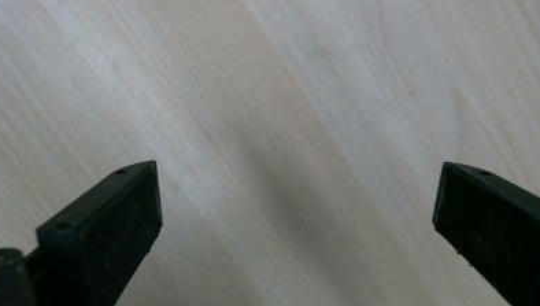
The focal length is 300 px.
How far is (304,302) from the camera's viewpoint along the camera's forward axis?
6.82 inches

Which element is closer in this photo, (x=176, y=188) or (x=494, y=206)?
(x=494, y=206)

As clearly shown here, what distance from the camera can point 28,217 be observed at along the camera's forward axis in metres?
0.15

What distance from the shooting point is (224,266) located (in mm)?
166

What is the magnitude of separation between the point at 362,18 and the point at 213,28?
0.248 feet

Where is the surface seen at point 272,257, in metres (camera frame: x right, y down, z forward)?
(0.001, 0.059, 0.167)

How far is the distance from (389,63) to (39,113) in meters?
0.18

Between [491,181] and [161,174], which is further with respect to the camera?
[161,174]

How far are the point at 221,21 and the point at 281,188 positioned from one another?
0.09 metres

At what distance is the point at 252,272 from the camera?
16.8cm

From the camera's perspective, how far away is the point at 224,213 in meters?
0.16

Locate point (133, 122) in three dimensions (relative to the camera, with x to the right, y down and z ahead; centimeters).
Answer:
(-6.9, -1.5, 15.2)

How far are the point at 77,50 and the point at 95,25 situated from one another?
0.049ft

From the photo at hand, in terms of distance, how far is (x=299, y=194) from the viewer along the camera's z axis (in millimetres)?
163

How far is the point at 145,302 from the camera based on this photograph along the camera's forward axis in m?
0.17

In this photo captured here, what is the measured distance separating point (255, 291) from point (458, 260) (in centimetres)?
12.1

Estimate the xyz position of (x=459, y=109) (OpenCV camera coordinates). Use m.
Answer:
(0.103, -0.024, 0.160)

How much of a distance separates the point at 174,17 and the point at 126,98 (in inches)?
1.84

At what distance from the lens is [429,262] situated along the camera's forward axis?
0.571 feet

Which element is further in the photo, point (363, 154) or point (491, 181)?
point (363, 154)

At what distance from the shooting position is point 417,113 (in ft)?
0.52
